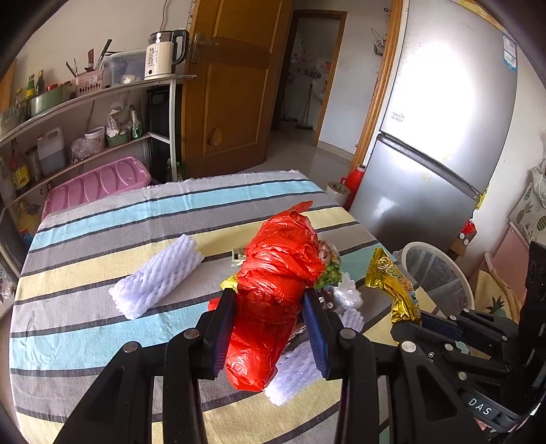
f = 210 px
> Straight-line distance, the spot at pixel column 374, row 181 to the spot at pixel column 367, row 82? In centimetres, please. Leave out the unit.
186.0
> The spot at pixel column 261, row 274 and the spot at pixel column 367, row 82: how much farther off is the second one? In centimetres, please. Leave out the unit.
152.7
> Determine whether the spot at pixel column 346, row 167 is positioned farther from the camera than the spot at pixel column 285, row 111.
Nope
> What's the camera's distance to the spot at pixel column 163, row 153? In centimetres, please. Leave out the unit.
101.1
> Looking at this photo, what's the depth of the spot at pixel column 174, row 164? In centimetres, please. Leave out the unit.
93.5
